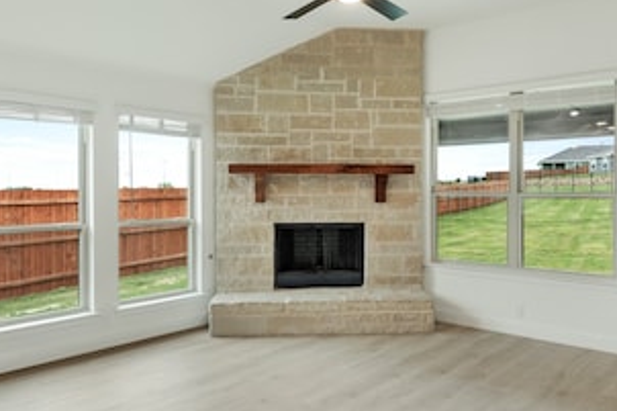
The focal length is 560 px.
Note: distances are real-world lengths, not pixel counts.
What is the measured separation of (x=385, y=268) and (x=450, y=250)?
689 mm

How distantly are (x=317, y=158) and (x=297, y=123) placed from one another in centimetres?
41

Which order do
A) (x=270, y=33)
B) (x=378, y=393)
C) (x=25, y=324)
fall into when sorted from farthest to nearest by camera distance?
(x=270, y=33) → (x=25, y=324) → (x=378, y=393)

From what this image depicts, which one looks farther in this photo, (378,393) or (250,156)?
(250,156)

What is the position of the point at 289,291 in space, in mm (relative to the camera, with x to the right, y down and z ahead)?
(-179, 834, 5593)

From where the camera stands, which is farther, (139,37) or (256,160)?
(256,160)

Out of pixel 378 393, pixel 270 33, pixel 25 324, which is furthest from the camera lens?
pixel 270 33

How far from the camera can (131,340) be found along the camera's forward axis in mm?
5045

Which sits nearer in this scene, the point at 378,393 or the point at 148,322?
the point at 378,393

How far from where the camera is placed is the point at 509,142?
523 cm

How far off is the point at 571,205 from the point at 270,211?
2.84 meters

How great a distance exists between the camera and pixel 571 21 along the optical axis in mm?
4654

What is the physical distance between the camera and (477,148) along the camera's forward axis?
215 inches

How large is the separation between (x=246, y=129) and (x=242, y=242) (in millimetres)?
1132

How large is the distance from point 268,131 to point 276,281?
4.97ft

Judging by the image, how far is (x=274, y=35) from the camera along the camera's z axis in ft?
17.3

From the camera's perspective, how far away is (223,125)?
565 centimetres

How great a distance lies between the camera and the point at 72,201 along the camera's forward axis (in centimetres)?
478

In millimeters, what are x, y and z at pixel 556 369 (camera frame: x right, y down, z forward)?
(1857, 1208, 4177)

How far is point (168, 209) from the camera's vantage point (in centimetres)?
552

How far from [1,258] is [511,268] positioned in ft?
14.1

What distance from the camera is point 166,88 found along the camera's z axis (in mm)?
5250

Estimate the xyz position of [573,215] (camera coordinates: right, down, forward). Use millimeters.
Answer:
(2403, 84, 5006)
